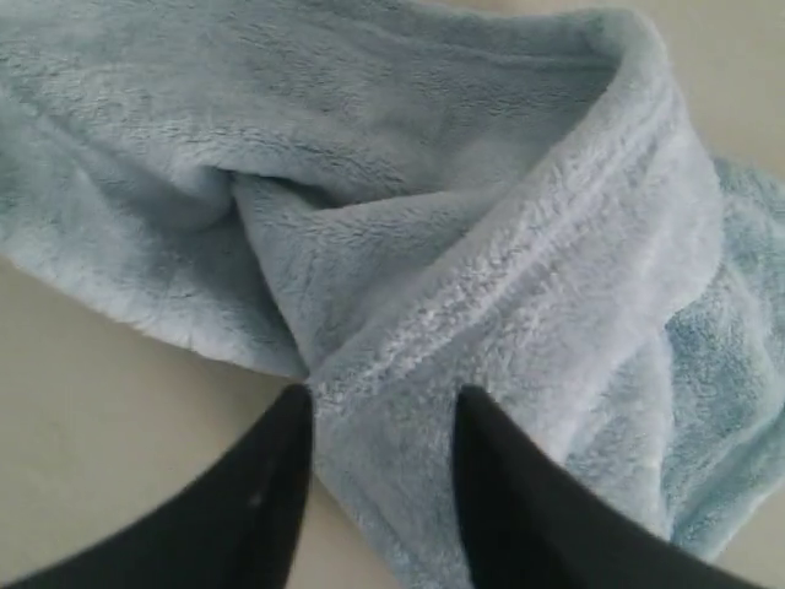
How far apart are the fingertips and the towel at (x=282, y=171) (cm)? Reply in plain English.
The towel at (x=282, y=171) is 13.4 centimeters away.
